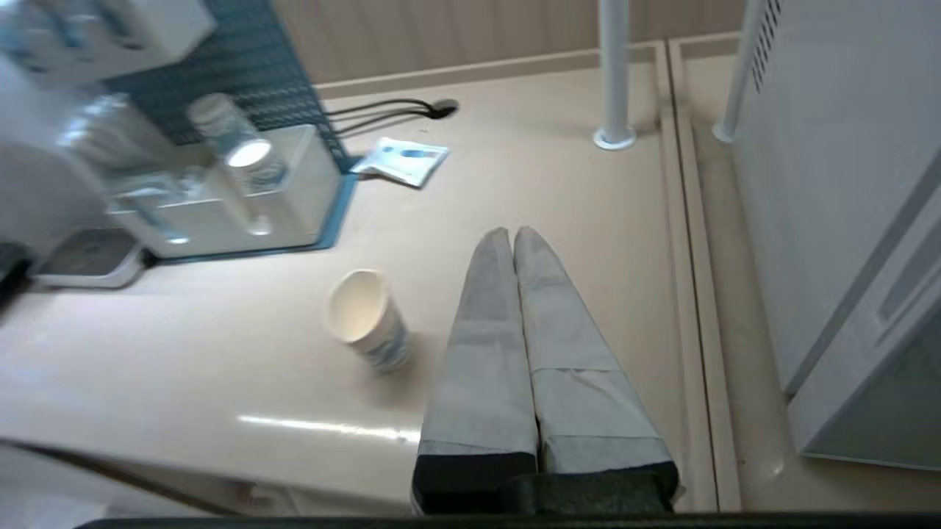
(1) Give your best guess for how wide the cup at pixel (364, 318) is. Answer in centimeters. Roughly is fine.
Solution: Maybe 6 cm.
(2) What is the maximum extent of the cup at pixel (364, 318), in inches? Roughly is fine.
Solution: I make the cup at pixel (364, 318) about 4 in.
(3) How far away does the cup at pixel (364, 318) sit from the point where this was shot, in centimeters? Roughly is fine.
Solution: About 46 cm.
